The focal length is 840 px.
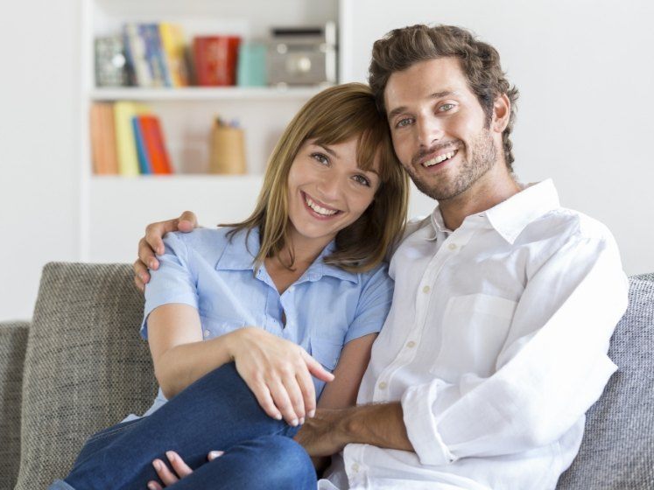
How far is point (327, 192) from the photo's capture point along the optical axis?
1651mm

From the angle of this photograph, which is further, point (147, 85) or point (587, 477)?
point (147, 85)

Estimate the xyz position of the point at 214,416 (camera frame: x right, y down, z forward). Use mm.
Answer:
(-170, 259, 1259)

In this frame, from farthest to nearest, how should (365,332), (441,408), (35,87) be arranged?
1. (35,87)
2. (365,332)
3. (441,408)

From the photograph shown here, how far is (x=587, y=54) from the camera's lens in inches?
123

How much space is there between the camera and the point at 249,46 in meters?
3.41

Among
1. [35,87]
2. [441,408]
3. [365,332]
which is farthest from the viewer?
[35,87]

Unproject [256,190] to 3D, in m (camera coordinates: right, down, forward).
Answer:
(-0.28, -0.22, 3.31)

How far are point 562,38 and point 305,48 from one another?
98 cm

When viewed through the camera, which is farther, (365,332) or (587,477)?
(365,332)

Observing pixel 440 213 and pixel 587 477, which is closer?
pixel 587 477

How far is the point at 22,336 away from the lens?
1.87 m

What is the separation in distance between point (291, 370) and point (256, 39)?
8.22 ft

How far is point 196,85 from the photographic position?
3545mm

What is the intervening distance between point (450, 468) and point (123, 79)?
8.41 ft

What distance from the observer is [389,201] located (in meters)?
1.78

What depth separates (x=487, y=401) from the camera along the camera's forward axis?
1279mm

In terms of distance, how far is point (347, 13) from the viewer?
10.6 ft

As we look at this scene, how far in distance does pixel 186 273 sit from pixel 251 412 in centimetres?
41

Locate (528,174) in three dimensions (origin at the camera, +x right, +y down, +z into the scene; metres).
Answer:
(0.76, -0.27, 3.16)

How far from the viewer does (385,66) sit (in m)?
1.72

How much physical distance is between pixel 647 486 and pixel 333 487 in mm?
487

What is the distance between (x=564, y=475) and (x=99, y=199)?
2.43 m
